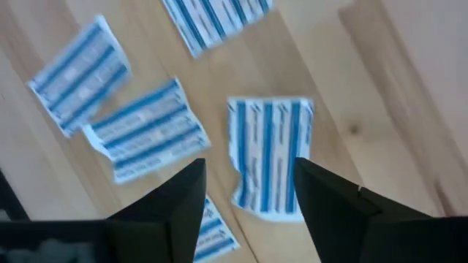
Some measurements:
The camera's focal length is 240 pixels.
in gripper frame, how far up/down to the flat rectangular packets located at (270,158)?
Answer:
Down by 2.1 centimetres
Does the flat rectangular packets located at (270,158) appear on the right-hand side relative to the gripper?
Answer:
Yes
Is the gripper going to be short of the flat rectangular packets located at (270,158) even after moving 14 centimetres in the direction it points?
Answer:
No
